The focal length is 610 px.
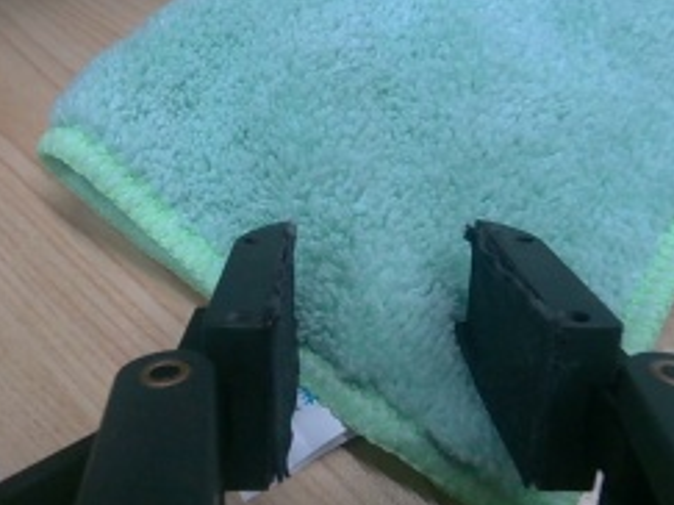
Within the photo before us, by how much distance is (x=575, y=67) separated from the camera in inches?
5.31

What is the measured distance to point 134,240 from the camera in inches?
4.77

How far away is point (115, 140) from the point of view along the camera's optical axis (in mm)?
123

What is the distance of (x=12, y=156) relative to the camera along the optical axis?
145mm

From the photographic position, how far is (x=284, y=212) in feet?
0.367

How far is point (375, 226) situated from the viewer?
10.8cm

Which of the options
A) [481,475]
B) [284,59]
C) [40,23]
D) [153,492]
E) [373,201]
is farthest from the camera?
[40,23]

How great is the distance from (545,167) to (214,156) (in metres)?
0.065

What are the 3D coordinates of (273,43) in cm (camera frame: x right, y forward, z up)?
(-1.5, 14.5, 5.1)

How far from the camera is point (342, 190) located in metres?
0.114

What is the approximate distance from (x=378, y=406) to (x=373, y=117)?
63 millimetres

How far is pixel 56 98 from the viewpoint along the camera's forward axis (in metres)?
0.154

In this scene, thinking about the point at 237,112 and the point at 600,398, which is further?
the point at 237,112

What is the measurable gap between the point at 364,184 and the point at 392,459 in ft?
0.163

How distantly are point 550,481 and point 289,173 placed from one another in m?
0.071

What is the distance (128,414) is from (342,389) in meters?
0.039

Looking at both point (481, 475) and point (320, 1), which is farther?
point (320, 1)

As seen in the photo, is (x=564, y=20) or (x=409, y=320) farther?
(x=564, y=20)

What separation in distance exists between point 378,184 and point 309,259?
0.023m

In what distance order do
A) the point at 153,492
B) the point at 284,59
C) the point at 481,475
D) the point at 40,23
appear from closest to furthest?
the point at 153,492
the point at 481,475
the point at 284,59
the point at 40,23

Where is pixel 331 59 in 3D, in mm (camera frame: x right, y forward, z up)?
(-1, 140, 45)

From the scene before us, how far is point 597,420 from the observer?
72 millimetres

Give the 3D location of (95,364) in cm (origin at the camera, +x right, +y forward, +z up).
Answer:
(-4.6, 11.6, -2.2)
